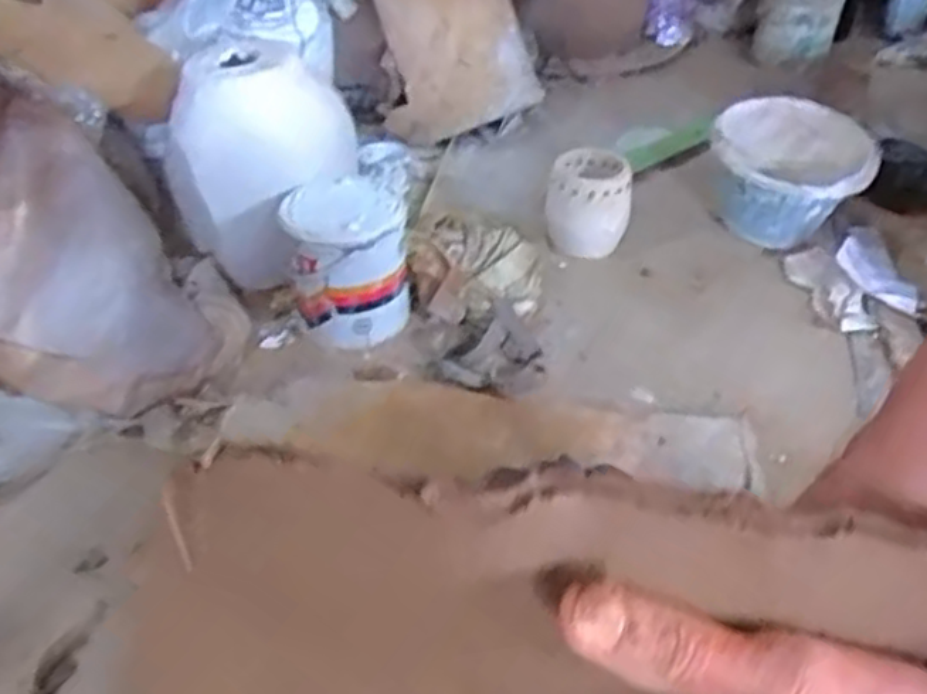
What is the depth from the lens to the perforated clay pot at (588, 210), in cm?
157.7
